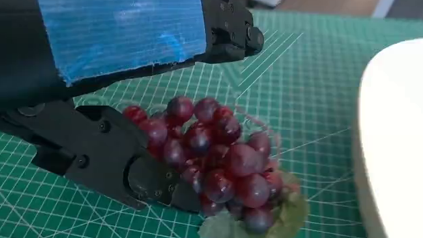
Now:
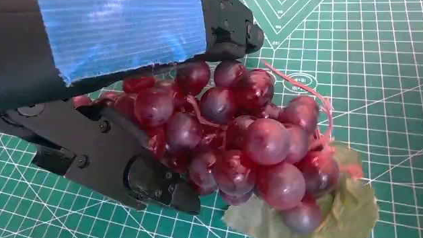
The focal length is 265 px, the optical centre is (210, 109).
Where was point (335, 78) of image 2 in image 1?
[282, 124]
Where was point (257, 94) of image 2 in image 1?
[227, 133]
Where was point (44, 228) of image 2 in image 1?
out of view
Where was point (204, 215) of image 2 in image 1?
[181, 230]
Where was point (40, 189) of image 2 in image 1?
[24, 213]
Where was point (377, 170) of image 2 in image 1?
[309, 192]
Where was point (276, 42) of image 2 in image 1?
[238, 93]
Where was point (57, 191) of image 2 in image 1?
[43, 214]
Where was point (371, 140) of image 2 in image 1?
[307, 170]
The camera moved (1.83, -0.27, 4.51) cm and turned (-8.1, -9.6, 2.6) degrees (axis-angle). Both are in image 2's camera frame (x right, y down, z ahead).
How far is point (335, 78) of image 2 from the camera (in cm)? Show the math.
In image 1: (282, 124)
Lens distortion: small
Corrected for the turn = (282, 124) rotated by (8.1, 9.6, -2.6) degrees = (333, 82)
Shift in y = 82 - 78 = 4 px, too small to triangulate
Depth by eye ≈ 19.1 cm
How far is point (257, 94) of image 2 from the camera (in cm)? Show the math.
In image 1: (227, 133)
Lens distortion: small
Corrected for the turn = (227, 133) rotated by (8.1, 9.6, -2.6) degrees = (273, 94)
Shift in x = 273 - 257 = 16 px
Pixels from centre = 273 - 210 = 63 px
Depth = (focal length · move right - pixels from centre · move ahead) / shift = (265 · 1.83 - 63 · 4.51) / 16 = (484.95 - 284.13) / 16 = 200.82 / 16 = 12.6 cm
